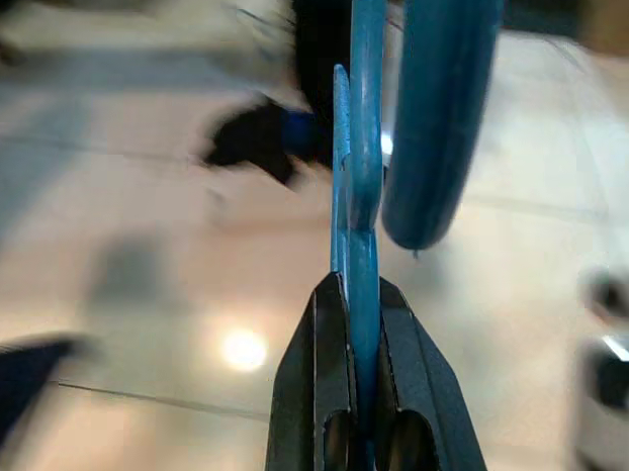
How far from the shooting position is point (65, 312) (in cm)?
83.3

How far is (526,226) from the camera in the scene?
88.9cm

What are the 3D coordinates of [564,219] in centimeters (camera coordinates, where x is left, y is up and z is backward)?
(-55.2, 3.5, -89.6)

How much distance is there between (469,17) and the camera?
0.065m

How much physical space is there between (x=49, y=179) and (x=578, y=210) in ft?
3.949

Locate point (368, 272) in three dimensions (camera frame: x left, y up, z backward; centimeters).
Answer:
(-1.1, -0.7, -8.2)

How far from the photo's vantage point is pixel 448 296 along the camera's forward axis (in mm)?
824

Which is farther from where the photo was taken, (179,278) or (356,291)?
(179,278)

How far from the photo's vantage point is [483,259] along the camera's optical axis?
33.76 inches

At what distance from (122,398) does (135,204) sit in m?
0.404

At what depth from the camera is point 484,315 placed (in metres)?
0.806

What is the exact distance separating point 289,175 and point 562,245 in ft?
2.008

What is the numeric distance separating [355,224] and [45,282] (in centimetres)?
95.4

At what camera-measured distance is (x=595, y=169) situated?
95.6cm

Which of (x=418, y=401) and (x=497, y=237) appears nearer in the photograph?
(x=418, y=401)

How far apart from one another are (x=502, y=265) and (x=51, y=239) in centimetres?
96.0

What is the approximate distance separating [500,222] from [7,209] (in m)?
1.087

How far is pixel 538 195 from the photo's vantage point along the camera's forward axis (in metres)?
0.926

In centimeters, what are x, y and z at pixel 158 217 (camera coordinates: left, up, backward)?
(34.4, 3.9, -90.5)

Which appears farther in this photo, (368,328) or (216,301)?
(216,301)

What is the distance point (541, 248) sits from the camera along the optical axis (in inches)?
34.11
